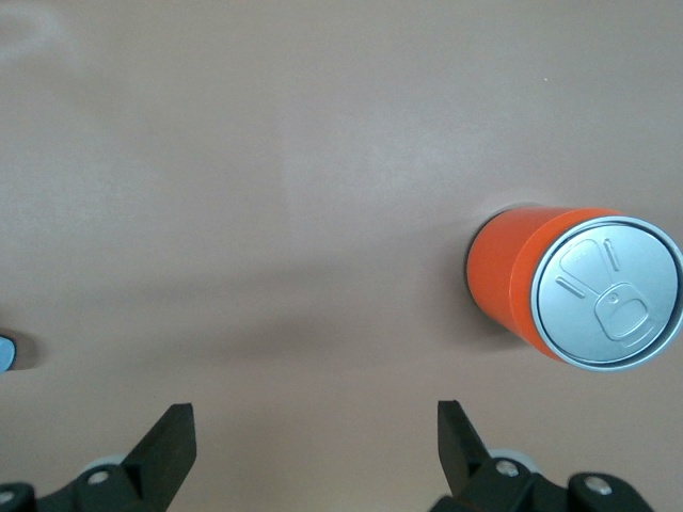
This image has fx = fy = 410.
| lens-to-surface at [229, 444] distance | 66.7 cm |
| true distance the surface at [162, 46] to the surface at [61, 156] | 22.2 cm |
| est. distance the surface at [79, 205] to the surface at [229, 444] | 44.1 cm |
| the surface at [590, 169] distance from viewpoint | 59.9 cm |
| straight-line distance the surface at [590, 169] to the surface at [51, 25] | 80.1 cm |
